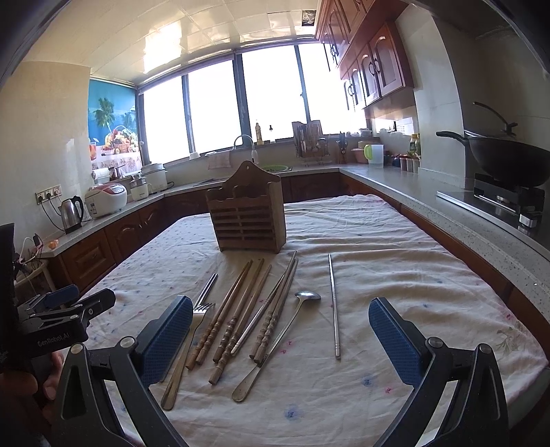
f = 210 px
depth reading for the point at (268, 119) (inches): 78
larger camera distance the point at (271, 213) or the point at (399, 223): point at (399, 223)
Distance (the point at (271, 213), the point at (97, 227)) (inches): 45
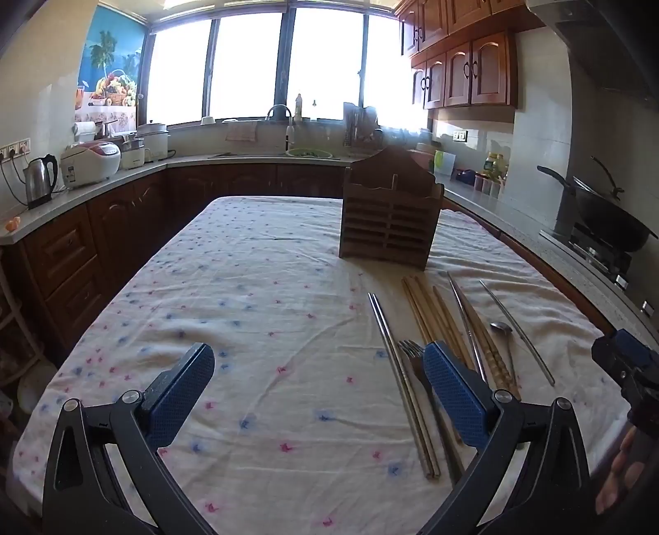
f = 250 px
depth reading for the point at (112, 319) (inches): 9
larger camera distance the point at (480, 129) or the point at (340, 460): point at (480, 129)
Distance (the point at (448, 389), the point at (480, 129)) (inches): 72
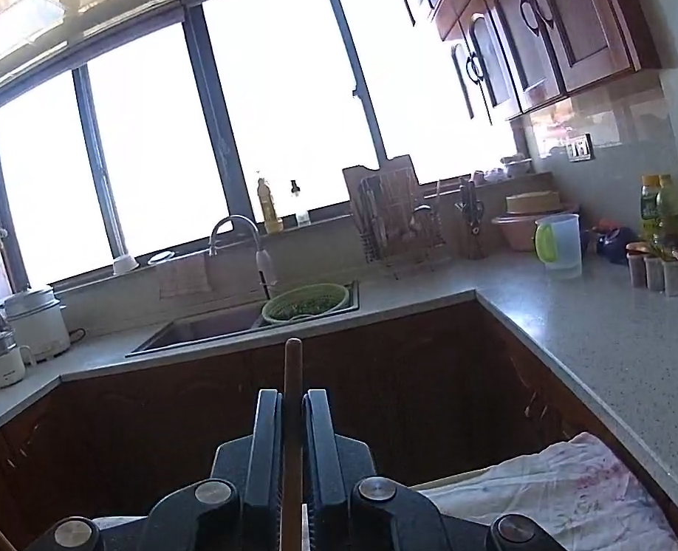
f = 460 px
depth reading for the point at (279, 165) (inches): 78
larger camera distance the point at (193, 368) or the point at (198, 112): point at (198, 112)
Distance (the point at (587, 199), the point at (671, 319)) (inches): 34
